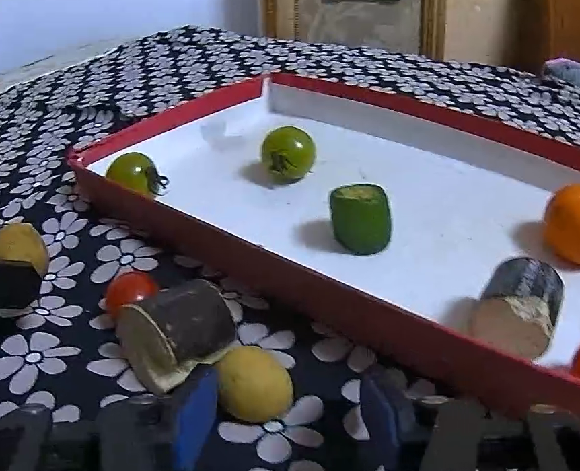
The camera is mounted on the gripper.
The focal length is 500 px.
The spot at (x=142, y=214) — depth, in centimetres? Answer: 25.5
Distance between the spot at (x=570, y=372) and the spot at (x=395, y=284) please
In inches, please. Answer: 3.6
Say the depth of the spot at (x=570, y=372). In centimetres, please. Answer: 16.0
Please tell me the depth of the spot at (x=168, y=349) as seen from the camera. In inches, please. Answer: 6.5
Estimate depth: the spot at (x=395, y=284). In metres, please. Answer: 0.227
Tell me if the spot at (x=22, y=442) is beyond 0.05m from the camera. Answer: Yep.
